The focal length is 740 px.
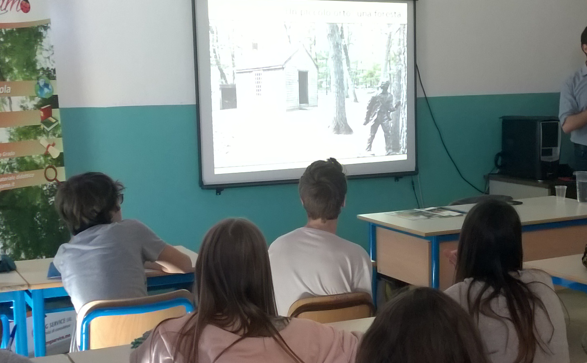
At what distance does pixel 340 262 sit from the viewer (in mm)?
2782

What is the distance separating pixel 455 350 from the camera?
1.24 m

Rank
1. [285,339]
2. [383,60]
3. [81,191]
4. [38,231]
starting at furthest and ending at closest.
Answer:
[383,60] > [38,231] > [81,191] > [285,339]

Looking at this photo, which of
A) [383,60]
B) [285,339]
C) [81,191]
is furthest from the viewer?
[383,60]

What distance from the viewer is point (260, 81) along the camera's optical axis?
17.1 feet

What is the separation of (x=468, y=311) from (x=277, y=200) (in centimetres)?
332

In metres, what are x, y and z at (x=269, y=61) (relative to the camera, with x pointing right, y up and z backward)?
(-0.17, 0.84, -5.23)

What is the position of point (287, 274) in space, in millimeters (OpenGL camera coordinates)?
(-24, -346, -2796)

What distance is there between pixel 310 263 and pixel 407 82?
10.6ft

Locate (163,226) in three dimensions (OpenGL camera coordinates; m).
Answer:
(-0.87, -0.30, -4.91)

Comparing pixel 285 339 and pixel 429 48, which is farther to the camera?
pixel 429 48

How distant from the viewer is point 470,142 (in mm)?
6051

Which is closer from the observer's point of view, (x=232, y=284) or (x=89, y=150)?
(x=232, y=284)

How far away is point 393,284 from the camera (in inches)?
184

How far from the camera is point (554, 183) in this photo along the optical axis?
5.59m

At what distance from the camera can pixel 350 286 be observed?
111 inches

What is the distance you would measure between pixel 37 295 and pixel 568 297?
3800 millimetres

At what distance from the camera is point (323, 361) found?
1.85 meters

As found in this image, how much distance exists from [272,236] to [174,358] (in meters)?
3.56

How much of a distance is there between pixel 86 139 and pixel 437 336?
12.3ft

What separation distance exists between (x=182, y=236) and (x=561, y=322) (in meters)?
3.17

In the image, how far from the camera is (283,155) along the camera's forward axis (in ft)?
17.6

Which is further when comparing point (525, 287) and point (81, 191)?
point (81, 191)
